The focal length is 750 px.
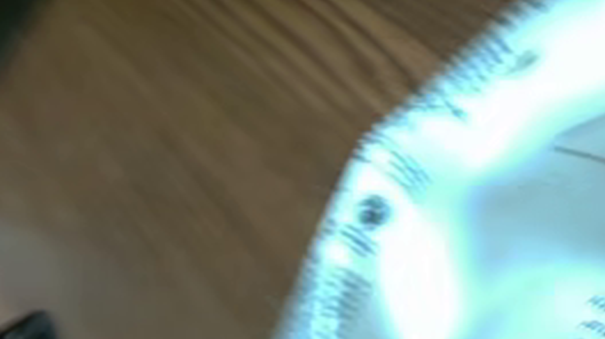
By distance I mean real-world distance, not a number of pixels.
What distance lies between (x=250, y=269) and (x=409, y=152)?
90mm

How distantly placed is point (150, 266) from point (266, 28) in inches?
3.38

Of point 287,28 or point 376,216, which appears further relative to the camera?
point 287,28

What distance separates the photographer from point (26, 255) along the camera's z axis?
0.945 ft

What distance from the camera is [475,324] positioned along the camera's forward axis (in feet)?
0.495

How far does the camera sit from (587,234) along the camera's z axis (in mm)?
145

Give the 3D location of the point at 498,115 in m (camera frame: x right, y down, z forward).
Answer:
(0.037, -0.010, 0.137)

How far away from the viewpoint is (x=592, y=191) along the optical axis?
139 millimetres

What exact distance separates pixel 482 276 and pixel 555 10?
5.4cm

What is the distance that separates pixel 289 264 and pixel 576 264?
0.299ft

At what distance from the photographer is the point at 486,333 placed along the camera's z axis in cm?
15.2

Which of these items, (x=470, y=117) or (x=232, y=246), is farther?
(x=232, y=246)

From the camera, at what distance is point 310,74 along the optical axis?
0.224 metres

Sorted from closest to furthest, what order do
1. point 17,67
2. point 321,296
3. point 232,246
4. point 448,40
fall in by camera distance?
point 321,296, point 448,40, point 232,246, point 17,67

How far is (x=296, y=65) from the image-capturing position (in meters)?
0.228

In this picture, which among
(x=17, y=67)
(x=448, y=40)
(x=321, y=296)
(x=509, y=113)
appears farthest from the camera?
(x=17, y=67)

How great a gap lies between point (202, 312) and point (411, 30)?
0.106m

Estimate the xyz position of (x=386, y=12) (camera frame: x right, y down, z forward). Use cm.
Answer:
(2.5, -4.6, 21.2)

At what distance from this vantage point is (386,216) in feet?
0.501

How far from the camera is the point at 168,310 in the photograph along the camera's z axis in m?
0.243

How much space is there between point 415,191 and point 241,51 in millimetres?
111

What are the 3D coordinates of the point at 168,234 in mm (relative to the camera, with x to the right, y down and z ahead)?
(-42, 20, 248)

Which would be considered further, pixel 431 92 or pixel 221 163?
pixel 221 163
